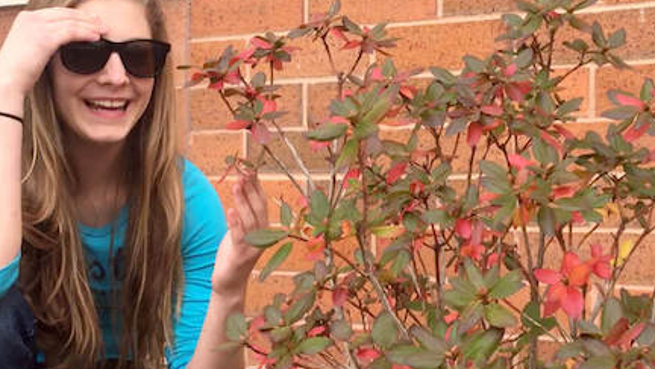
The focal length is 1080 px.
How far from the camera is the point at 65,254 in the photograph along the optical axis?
210 cm

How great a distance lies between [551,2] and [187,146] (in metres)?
1.87

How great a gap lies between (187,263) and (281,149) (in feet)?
3.06

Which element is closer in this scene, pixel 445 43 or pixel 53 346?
pixel 53 346

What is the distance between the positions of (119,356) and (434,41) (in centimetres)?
129

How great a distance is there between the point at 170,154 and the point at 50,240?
0.31m

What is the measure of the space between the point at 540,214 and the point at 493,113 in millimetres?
174

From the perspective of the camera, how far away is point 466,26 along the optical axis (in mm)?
2976

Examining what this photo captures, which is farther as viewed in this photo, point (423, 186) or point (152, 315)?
point (152, 315)

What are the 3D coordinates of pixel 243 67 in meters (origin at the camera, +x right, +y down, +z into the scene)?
(-0.25, -0.35, 3.21)

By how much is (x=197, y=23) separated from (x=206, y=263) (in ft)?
4.06

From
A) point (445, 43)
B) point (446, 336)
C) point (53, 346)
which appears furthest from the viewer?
point (445, 43)

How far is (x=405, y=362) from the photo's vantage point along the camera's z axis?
1.27 metres

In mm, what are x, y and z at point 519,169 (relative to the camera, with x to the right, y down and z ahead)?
(250, -20, 1403)

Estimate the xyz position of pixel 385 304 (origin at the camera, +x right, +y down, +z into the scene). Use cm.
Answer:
(8, 17, 148)

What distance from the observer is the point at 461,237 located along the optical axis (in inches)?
61.9

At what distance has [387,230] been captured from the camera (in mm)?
1478

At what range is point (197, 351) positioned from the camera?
2.09 m

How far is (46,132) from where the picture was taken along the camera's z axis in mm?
2092

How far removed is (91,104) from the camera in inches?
81.7

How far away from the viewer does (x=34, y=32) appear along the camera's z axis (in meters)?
1.95

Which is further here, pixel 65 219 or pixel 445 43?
pixel 445 43

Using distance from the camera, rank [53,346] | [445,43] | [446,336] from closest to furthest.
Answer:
1. [446,336]
2. [53,346]
3. [445,43]
